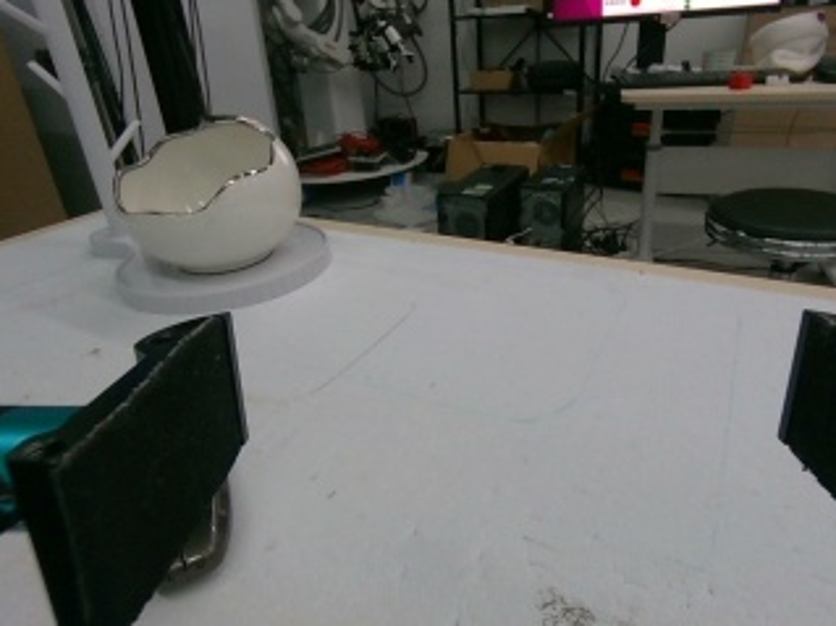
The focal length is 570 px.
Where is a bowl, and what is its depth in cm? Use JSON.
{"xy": [208, 205], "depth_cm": 38.9}
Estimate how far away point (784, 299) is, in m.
0.369
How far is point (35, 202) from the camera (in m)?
1.590
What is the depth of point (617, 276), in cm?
41.8
